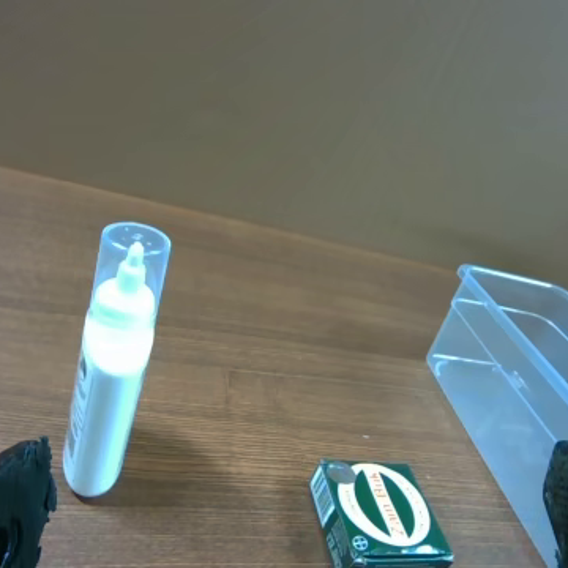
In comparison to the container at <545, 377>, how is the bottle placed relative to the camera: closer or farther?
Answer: Closer.
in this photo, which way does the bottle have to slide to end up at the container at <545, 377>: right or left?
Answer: Right.
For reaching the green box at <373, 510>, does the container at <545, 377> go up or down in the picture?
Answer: Down.
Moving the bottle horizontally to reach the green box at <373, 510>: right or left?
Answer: Right.
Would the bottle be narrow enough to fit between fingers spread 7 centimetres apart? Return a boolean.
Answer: True
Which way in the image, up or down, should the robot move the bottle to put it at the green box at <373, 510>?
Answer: Down.
